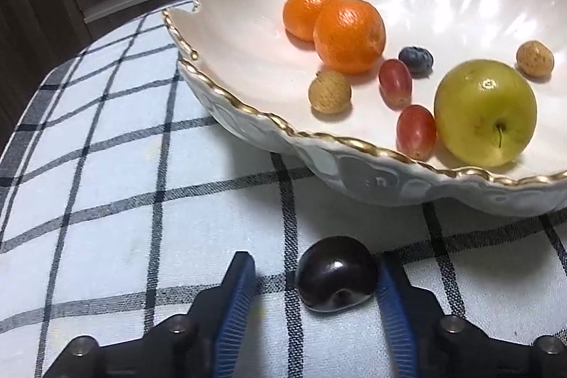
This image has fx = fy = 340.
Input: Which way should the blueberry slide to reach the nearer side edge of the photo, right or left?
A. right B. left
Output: A
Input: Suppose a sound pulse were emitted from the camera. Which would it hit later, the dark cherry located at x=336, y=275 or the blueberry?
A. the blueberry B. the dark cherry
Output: A
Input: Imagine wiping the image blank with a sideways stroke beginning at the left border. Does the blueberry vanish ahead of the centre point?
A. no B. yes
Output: A
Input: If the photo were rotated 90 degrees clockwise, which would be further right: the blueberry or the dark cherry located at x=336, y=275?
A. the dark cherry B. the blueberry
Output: B
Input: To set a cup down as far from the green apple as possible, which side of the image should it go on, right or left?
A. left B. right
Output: A
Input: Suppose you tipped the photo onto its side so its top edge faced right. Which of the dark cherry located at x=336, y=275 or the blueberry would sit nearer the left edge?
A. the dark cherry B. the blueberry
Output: A
